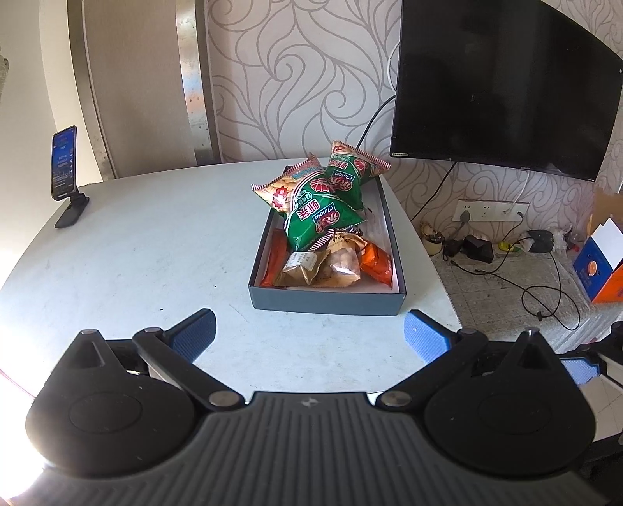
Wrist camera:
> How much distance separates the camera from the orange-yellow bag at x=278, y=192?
approximately 38.6 centimetres
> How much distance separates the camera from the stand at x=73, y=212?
approximately 50.0 centimetres
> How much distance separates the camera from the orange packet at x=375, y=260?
approximately 34.2 centimetres
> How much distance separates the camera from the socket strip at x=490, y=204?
approximately 87.9 centimetres
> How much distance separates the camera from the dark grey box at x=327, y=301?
approximately 31.4 centimetres
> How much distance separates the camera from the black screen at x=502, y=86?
approximately 54.0 centimetres
